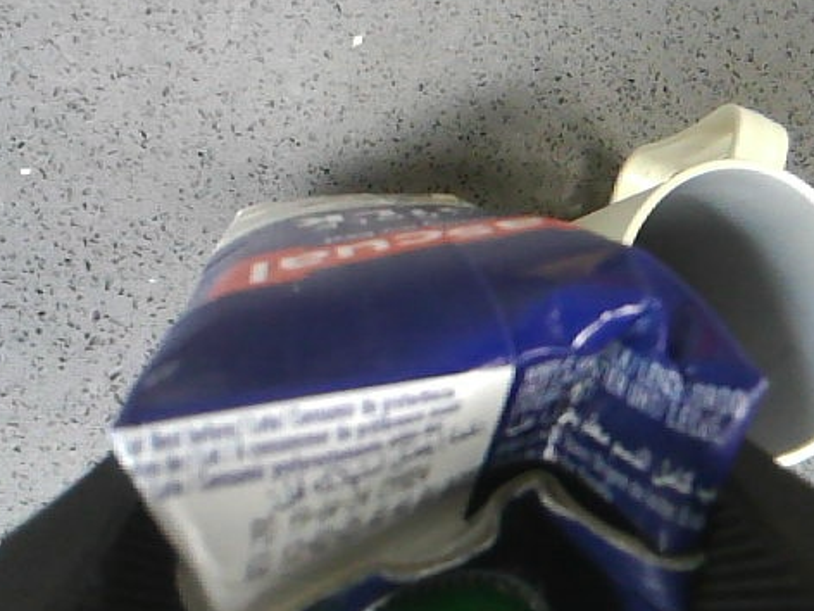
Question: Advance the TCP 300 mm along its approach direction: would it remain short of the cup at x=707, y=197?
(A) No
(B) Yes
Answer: A

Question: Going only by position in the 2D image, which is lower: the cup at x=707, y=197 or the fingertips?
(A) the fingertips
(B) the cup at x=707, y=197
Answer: A

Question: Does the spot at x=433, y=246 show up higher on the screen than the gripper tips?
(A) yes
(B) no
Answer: A

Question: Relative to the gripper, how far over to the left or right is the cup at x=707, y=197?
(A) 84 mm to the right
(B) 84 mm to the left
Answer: A

